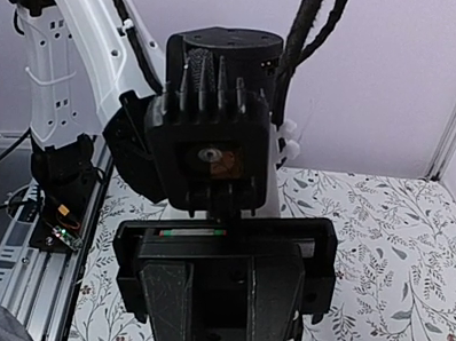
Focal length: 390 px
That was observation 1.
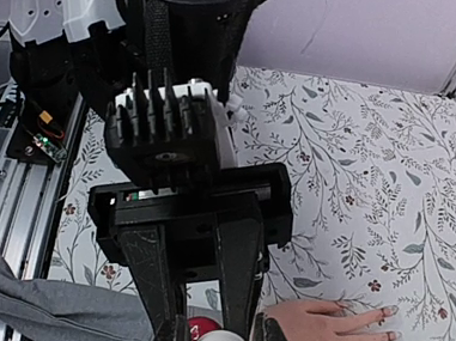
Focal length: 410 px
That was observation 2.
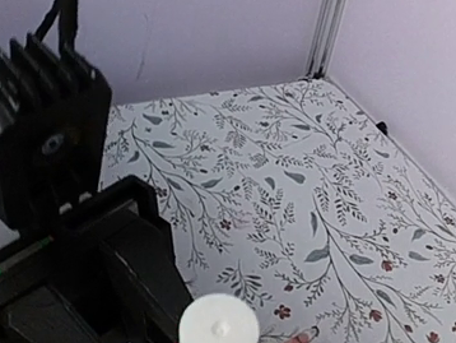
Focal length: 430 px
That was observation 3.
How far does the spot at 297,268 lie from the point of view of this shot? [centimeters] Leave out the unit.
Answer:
47.5
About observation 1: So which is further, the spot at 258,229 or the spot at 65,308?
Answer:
spot at 65,308
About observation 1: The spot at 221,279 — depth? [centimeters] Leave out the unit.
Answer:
15.9
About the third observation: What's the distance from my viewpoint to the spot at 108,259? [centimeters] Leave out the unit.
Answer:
14.8
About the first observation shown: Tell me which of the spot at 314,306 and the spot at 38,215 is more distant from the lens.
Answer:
spot at 38,215
